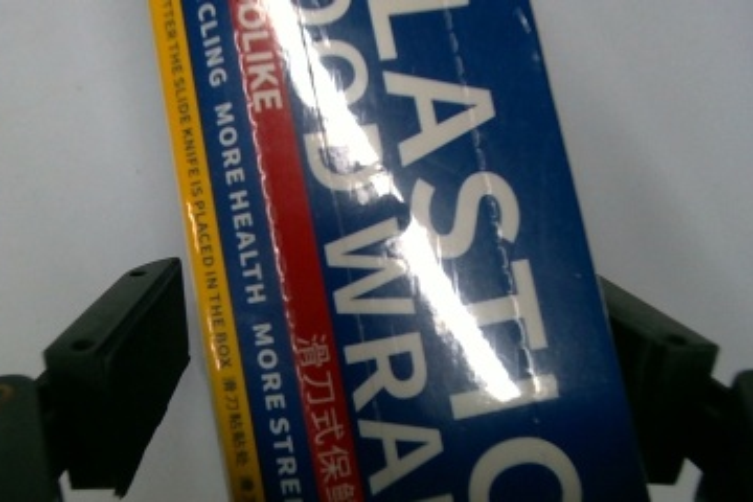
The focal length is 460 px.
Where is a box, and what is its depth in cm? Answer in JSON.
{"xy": [415, 375], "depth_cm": 5.3}
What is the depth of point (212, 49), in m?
0.061
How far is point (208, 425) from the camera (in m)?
0.112
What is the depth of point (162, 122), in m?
0.116
